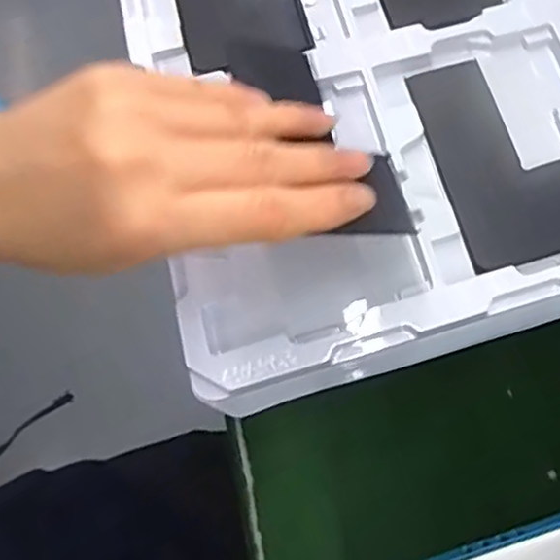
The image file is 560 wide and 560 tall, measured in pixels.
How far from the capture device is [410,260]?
304mm

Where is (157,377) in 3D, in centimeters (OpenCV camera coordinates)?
(-8.1, 6.5, 52.8)

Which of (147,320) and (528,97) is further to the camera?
(147,320)

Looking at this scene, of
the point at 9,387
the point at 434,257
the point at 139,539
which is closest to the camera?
the point at 434,257

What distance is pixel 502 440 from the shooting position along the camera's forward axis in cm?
34.5

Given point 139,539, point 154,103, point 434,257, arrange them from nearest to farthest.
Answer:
point 154,103 < point 434,257 < point 139,539

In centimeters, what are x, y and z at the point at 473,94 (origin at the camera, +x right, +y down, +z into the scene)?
(9.5, -9.1, 32.3)

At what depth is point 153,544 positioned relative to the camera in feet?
1.429

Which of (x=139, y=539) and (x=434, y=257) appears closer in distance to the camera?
(x=434, y=257)

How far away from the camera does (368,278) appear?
30.8 cm

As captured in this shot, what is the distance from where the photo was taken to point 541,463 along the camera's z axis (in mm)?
341

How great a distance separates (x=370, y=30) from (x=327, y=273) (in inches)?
4.99

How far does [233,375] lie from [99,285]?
0.247 metres

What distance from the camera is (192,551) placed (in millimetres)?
431

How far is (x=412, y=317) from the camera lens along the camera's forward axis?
293mm

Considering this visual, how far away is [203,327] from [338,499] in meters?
0.115

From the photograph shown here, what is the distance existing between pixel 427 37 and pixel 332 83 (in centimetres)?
5.3

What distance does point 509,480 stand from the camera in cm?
34.0

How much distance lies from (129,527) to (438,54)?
0.317m

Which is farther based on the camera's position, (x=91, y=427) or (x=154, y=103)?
(x=91, y=427)

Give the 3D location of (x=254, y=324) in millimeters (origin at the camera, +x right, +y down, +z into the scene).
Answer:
(-9, 18, 311)

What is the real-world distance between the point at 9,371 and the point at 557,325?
34.7 centimetres

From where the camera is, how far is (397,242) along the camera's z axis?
306 millimetres
